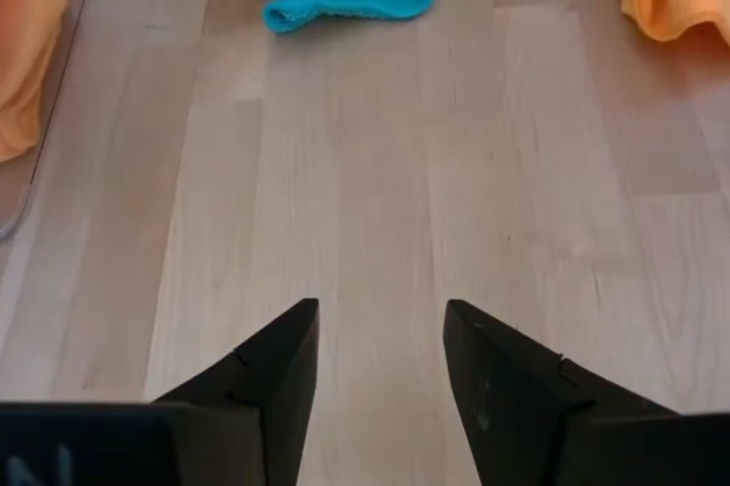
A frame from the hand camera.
Would the cloth located at (x=658, y=23) appear on the left or right if this photo were shown unmirrored?
1: right
2: left
1

If this photo were flipped top to bottom, which half would the part of the cloth located at (x=658, y=23) appear in, left or right?
1: left
2: right
2

